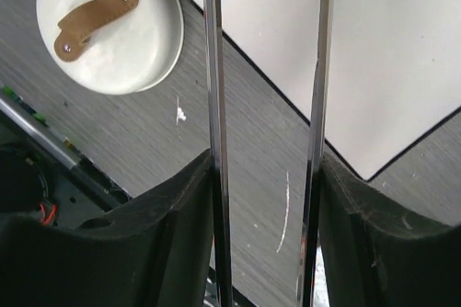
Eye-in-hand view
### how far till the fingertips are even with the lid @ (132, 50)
11.3 centimetres

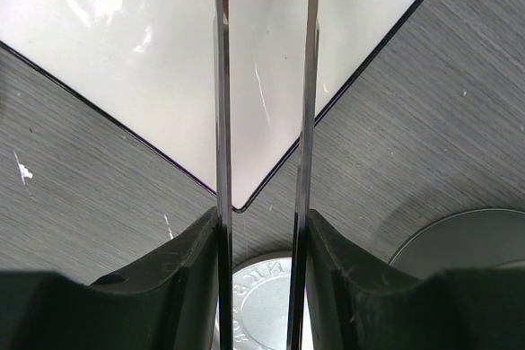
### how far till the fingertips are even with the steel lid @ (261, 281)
2.4 centimetres

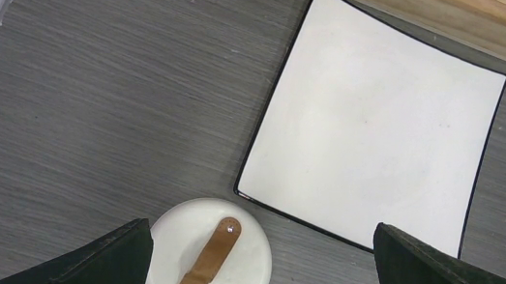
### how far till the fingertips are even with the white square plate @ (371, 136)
17.9 centimetres

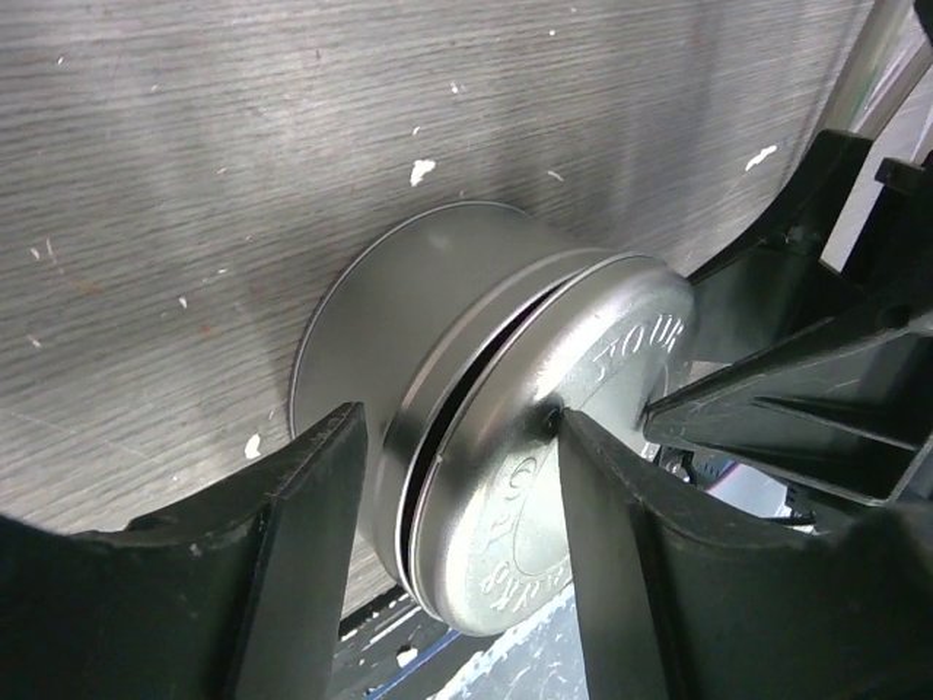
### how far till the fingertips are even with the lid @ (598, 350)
1.8 centimetres

